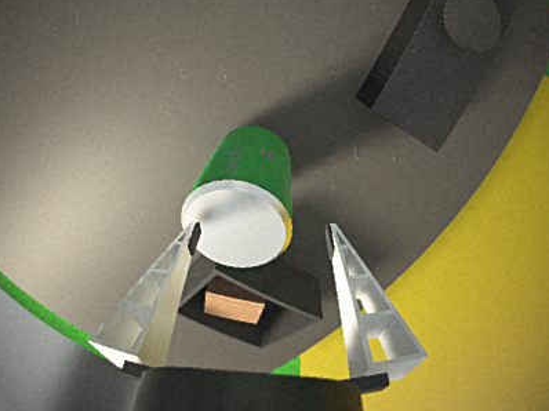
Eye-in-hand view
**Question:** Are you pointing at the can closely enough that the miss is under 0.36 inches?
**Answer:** No

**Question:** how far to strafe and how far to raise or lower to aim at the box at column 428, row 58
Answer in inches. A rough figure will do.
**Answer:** 5 inches right and 4 inches up in the end effector's frame.

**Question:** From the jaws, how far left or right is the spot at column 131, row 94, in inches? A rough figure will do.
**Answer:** That's 6 inches left.

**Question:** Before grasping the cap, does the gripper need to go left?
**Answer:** No

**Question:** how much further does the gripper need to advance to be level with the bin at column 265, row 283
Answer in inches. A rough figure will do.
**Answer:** Looks like 2 inches.

